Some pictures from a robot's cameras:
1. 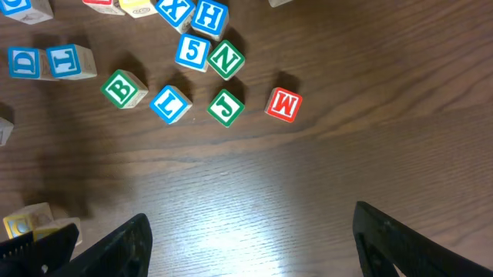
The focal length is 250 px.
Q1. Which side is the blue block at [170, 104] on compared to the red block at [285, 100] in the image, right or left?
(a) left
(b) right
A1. a

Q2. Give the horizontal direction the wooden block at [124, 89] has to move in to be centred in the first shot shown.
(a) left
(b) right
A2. b

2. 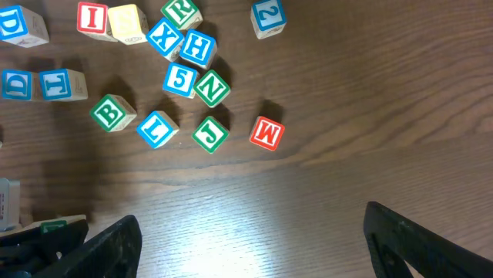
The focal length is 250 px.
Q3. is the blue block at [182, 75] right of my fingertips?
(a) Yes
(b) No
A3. b

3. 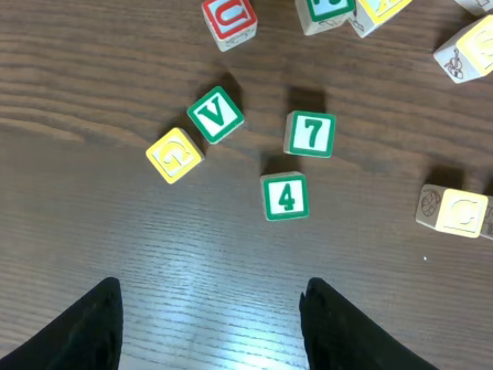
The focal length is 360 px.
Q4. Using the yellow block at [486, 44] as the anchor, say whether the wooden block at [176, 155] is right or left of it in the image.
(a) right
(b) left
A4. b

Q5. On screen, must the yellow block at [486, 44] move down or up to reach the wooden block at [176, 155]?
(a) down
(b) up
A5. a

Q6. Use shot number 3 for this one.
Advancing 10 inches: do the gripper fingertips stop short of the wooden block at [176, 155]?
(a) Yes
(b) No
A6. b

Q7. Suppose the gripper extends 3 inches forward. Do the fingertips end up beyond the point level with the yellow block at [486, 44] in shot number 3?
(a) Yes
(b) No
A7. b

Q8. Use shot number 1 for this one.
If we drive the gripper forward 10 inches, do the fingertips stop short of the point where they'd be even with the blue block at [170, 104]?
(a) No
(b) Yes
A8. a

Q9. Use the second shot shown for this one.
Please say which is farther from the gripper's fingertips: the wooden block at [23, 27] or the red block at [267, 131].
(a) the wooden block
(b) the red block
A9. a

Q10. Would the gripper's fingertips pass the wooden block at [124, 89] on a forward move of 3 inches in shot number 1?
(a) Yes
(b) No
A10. b

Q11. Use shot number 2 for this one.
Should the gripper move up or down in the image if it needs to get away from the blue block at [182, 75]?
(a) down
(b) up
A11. a

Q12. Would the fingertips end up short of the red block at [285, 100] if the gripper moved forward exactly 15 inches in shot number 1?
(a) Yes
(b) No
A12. b

